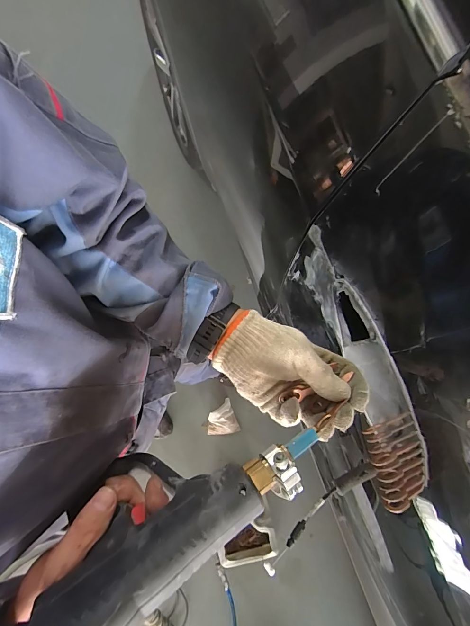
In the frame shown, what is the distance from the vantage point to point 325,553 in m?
1.245

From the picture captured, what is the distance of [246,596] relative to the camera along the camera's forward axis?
127.8 cm

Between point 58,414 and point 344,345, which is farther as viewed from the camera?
point 344,345

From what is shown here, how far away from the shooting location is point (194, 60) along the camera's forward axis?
1.056m

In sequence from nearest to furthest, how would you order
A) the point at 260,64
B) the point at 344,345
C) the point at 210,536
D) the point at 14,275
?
the point at 14,275 < the point at 210,536 < the point at 344,345 < the point at 260,64

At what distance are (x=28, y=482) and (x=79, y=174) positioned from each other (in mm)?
228

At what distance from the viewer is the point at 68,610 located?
19.7 centimetres

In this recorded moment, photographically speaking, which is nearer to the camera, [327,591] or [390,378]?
[390,378]

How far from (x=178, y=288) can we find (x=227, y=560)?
130.2 cm

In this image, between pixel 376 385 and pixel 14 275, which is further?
pixel 376 385

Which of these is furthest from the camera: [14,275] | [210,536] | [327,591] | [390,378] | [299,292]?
[327,591]

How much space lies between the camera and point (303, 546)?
4.222 feet

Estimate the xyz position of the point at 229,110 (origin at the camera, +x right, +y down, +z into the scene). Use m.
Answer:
(-0.020, -0.747, 1.153)

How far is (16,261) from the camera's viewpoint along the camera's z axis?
19.2 centimetres

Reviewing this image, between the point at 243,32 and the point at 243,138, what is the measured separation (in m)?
0.327

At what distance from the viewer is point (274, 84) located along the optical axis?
104.1cm

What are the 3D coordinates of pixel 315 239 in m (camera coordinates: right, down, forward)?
(0.102, -0.093, 0.397)

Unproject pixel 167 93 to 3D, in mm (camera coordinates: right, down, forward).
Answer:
(-317, -1040, 1480)

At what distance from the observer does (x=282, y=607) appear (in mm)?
1217

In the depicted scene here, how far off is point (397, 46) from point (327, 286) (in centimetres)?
58.5

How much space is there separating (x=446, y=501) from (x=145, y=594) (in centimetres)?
31.8

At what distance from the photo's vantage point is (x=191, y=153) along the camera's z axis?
1413mm

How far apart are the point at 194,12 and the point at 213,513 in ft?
4.120
